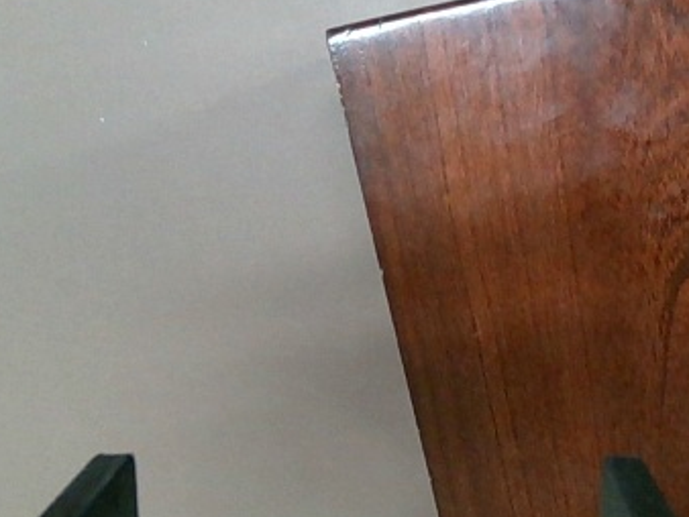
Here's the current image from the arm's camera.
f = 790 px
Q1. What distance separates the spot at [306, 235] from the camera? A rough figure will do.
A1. About 58 centimetres from the camera.

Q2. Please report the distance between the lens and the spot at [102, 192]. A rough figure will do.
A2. 59 centimetres or so.

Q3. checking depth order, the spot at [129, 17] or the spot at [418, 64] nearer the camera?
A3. It's the spot at [418, 64].

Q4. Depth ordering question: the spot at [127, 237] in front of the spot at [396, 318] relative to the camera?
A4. No

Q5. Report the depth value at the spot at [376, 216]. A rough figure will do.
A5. 36 centimetres from the camera.

